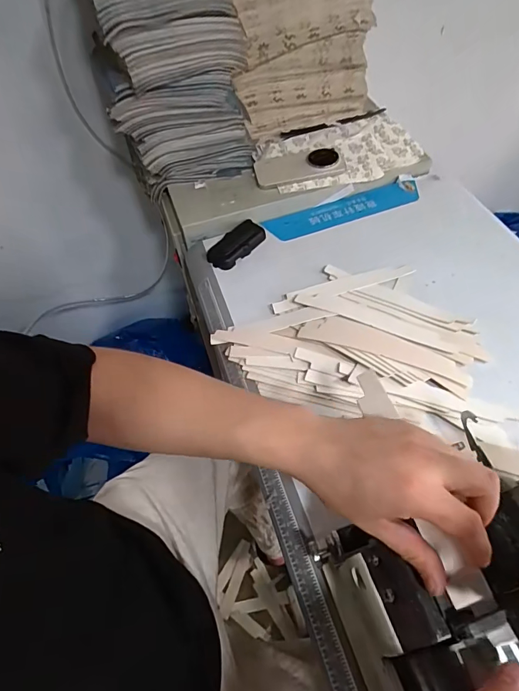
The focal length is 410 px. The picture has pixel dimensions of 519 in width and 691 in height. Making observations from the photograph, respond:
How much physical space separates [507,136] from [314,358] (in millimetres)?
1209

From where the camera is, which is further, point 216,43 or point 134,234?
point 134,234

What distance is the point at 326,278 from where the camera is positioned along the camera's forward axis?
0.662m

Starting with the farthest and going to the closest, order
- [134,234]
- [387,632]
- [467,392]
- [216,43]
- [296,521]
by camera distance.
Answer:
[134,234] → [216,43] → [467,392] → [296,521] → [387,632]

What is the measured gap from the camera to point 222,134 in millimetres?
705

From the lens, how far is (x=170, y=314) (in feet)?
4.309

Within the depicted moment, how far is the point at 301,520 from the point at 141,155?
1.978 feet

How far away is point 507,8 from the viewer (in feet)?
3.291

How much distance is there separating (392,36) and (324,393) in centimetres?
82.2

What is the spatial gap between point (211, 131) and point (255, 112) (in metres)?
0.125

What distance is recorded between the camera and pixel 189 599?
17.99 inches

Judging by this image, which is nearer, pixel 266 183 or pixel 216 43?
pixel 216 43

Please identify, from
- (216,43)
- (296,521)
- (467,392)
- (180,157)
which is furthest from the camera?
(180,157)

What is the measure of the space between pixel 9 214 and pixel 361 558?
1.202 metres

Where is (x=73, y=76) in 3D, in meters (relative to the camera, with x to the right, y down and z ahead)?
(-0.342, -0.494, 0.754)

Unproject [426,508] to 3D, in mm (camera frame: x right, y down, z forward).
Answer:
(113, 110, 278)

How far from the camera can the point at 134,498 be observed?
57.2cm

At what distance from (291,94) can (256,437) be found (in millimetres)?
691

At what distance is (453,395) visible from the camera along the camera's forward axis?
515mm

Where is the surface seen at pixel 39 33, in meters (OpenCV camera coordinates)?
(-0.387, -0.548, 0.721)

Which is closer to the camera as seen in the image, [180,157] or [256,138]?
[180,157]

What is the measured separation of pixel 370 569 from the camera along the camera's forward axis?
0.330 metres

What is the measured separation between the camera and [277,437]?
1.058 ft
